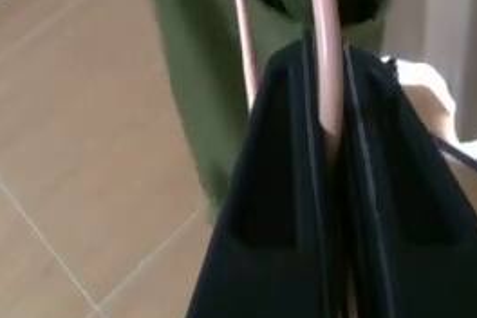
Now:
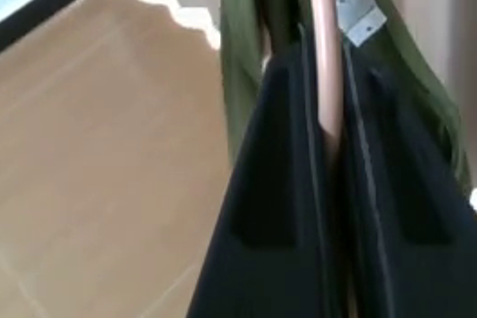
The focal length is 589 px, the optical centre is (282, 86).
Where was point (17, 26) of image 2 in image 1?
out of view
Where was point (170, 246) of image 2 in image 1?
[180, 186]
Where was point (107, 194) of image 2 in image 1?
[115, 133]
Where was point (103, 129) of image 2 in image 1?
[111, 67]
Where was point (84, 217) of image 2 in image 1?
[92, 156]
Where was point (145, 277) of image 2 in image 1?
[154, 216]
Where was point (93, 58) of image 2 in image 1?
out of view
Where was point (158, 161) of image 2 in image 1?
[166, 101]
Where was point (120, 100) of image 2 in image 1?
[127, 38]
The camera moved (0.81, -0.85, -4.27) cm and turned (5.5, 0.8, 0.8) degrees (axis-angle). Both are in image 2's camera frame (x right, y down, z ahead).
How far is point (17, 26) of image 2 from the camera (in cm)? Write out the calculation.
Same point in image 1: out of view, so can't triangulate
Depth ≈ 186.9 cm
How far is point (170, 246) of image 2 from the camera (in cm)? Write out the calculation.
Same point in image 1: (180, 186)
Lens distortion: small
Corrected for the turn = (180, 186) rotated by (-5.5, -0.8, -0.8) degrees = (171, 247)
Parallax in x = 171 - 170 = 1 px, too small to triangulate
Depth ≈ 123.3 cm
